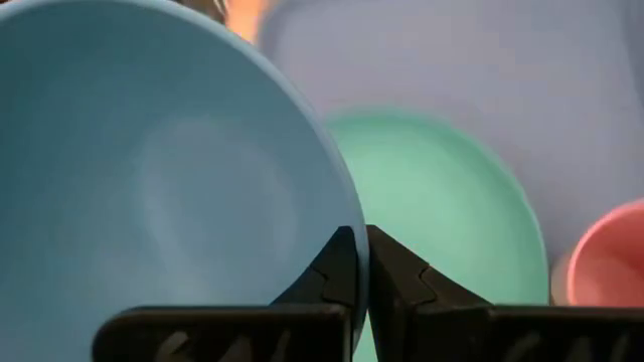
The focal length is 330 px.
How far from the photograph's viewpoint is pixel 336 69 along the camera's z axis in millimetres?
328

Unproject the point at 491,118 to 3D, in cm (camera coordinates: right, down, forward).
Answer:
(13.7, -5.3, 26.4)

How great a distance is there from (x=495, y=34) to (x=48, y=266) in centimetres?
34.1

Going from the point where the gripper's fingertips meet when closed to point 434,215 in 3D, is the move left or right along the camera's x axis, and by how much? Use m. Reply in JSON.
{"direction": "right", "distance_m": 0.077}

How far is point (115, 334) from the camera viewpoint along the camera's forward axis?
0.116 ft

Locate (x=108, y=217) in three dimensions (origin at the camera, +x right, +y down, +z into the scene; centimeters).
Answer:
(-9.1, 1.5, 13.6)

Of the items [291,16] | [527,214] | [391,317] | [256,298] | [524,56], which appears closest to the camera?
[391,317]

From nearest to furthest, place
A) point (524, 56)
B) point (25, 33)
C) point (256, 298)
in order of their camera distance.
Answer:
point (25, 33), point (256, 298), point (524, 56)

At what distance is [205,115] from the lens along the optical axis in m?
0.121

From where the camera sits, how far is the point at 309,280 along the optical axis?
0.067 meters

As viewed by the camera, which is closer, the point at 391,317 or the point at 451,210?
the point at 391,317

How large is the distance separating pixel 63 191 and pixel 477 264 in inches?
9.82

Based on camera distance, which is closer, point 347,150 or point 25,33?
point 25,33

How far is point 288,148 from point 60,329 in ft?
0.394

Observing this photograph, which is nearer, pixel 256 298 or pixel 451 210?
pixel 256 298

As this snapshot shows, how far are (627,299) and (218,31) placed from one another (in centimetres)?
27.6

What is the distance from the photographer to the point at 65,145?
12.4 cm

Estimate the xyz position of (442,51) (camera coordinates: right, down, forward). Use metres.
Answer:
(0.108, -0.118, 0.292)

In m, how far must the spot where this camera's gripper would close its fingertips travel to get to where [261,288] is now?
0.049

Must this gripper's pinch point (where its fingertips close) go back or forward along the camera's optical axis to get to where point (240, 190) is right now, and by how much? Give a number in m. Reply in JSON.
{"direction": "forward", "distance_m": 0.020}

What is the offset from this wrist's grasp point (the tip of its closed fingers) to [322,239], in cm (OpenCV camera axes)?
(-1.1, 0.2, 0.8)

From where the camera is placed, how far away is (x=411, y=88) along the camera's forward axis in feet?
0.966

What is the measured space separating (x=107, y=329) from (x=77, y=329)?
0.433 ft

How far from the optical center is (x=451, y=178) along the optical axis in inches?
10.29

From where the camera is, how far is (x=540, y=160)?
0.244 metres

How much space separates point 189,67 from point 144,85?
21 mm

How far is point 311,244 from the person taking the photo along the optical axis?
0.397 feet
